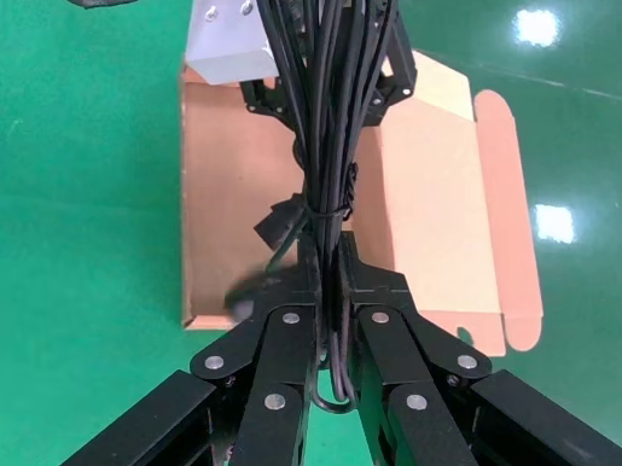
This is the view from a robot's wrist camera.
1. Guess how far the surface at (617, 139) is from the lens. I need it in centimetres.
roughly 68.3cm
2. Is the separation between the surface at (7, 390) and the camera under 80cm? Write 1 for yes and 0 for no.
1
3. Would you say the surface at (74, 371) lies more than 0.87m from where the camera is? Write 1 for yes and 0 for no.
0
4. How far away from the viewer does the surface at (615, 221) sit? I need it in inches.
roughly 25.4in
